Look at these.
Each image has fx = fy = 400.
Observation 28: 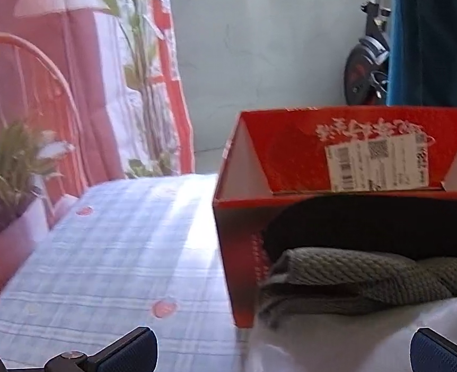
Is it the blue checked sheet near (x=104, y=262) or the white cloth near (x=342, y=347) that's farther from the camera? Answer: Given the blue checked sheet near (x=104, y=262) and the white cloth near (x=342, y=347), the farther one from the lens is the blue checked sheet.
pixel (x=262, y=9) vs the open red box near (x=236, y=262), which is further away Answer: Checking pixel (x=262, y=9) against the open red box near (x=236, y=262), the farther from the camera turns out to be pixel (x=262, y=9).
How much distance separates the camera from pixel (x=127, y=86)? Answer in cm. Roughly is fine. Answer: Pixel (x=127, y=86) lies at roughly 83 cm from the camera.
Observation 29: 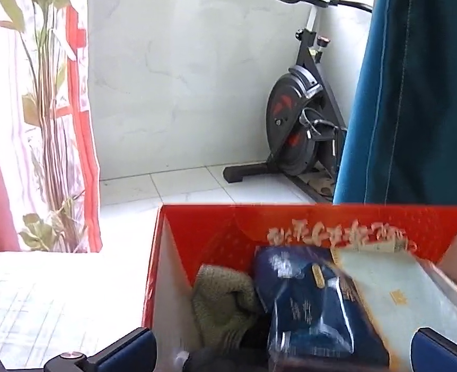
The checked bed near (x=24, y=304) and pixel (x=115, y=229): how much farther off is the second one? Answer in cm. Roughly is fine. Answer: The extra depth of pixel (x=115, y=229) over the checked bed near (x=24, y=304) is 117 cm.
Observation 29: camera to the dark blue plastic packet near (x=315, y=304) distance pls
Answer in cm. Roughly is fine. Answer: The depth of the dark blue plastic packet near (x=315, y=304) is 23 cm.
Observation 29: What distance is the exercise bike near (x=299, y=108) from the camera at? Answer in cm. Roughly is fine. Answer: Relative to the camera, the exercise bike near (x=299, y=108) sits at a depth of 164 cm.
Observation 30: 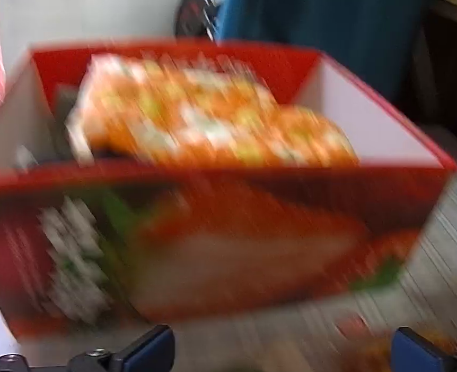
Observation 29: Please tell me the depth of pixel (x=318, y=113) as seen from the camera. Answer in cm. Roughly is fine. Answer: Pixel (x=318, y=113) appears at a camera distance of 155 cm.
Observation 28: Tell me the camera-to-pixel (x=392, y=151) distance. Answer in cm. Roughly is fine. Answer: The camera sees pixel (x=392, y=151) at a depth of 47 cm.
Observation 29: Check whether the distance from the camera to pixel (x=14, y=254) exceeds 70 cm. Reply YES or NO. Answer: NO
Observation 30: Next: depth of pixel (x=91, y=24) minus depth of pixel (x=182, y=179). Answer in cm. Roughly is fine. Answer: Pixel (x=91, y=24) sits deeper in the scene than pixel (x=182, y=179), by 164 cm.
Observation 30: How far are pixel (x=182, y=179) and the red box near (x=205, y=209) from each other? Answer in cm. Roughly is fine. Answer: The vector from pixel (x=182, y=179) to the red box near (x=205, y=209) has a length of 2 cm.
